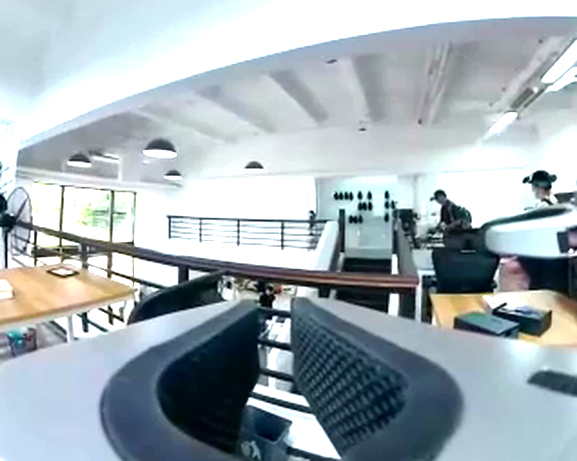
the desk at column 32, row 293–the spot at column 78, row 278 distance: 0.44 m.
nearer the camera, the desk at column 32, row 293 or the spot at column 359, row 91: The desk at column 32, row 293.
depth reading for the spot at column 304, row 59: 1.28 m.
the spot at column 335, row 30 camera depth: 1.10 m.
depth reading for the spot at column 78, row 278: 1.66 m.
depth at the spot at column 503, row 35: 0.91 m.
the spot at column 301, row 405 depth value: 1.46 m.
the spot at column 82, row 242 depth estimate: 2.11 m.
